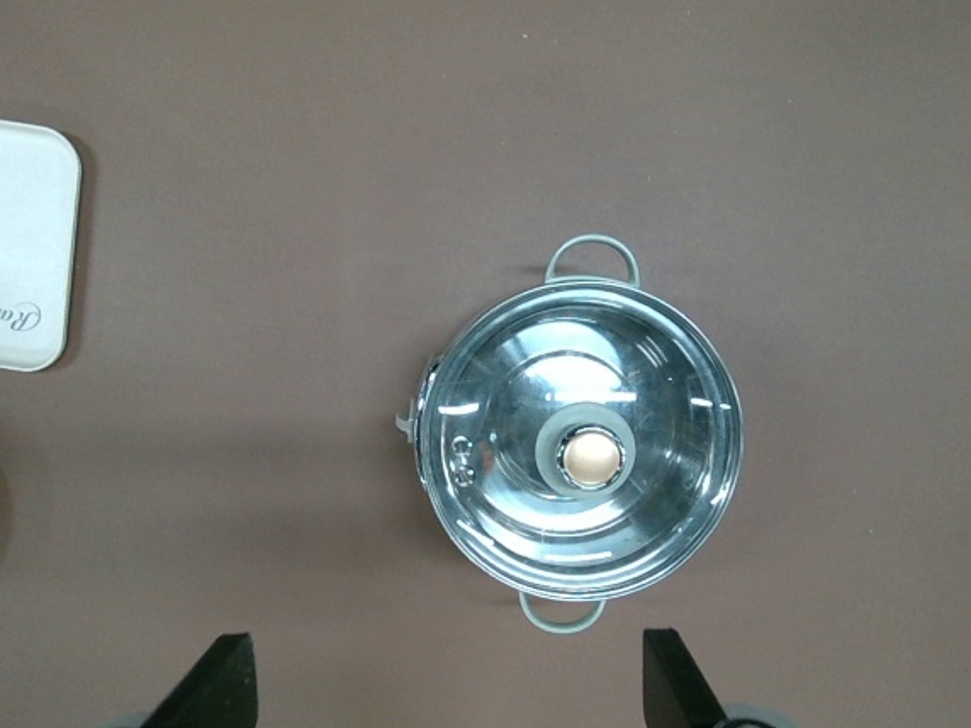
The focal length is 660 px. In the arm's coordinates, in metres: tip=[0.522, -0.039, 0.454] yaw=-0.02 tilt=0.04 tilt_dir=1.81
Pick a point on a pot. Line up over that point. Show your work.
Pot: at (578, 442)
Going straight down, the gripper lands at: (481, 431)
Gap right in the image ~ 0.073 m
Gap up in the image ~ 0.004 m
Image right, in the arm's axes = (cos(yaw), sin(yaw)) = (cos(-0.02), sin(-0.02)) = (1.000, -0.020)
Image up, in the arm's axes = (-sin(yaw), cos(yaw)) = (0.020, 1.000)
Move = gap right * image right + gap up * image up = 0.073 * (1.000, -0.020) + 0.004 * (0.020, 1.000) = (0.073, 0.003) m
Target = tip + move = (0.522, -0.039) + (0.073, 0.003) = (0.595, -0.036) m
Length of the move = sqrt(0.073**2 + 0.003**2) = 0.073 m
Lined up to begin with (within 0.02 m)? 0.073 >= 0.02, so no
